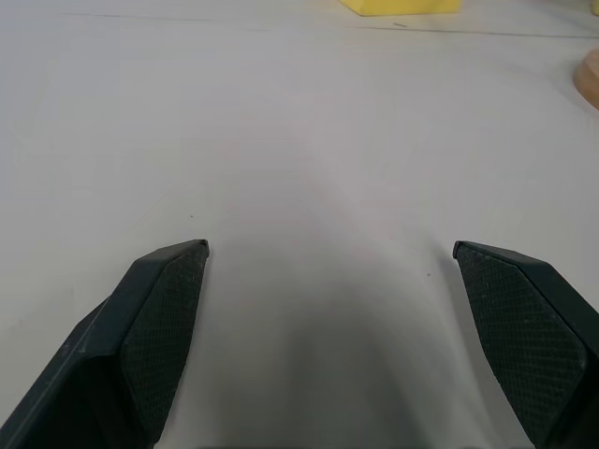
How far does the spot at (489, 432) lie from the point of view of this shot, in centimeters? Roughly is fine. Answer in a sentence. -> It's roughly 8 cm from the lens.
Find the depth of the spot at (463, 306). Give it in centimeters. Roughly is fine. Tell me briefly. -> 11 cm, roughly.
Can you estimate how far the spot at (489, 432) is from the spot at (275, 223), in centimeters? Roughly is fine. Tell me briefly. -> Best guess: 8 cm.
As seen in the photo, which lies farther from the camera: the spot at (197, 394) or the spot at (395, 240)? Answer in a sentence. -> I think the spot at (395, 240).
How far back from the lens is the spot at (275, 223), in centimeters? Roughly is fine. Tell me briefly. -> Looks like 12 cm.
